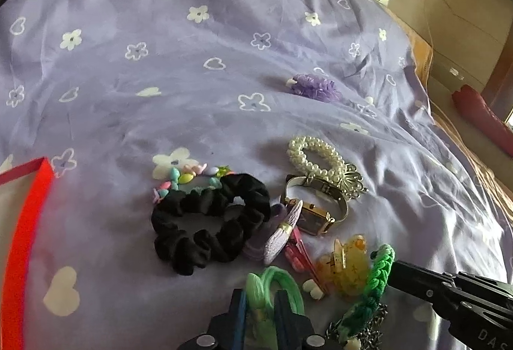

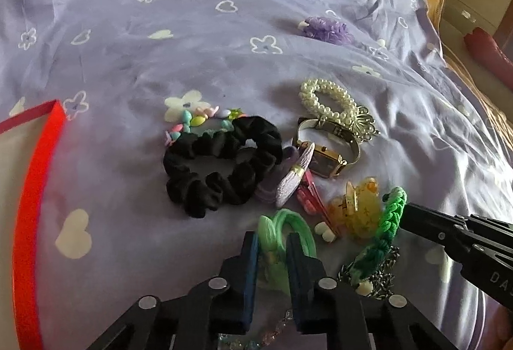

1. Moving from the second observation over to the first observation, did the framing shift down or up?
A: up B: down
A
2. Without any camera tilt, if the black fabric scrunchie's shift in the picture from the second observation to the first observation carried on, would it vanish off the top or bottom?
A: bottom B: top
A
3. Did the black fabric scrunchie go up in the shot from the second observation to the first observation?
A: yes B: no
B
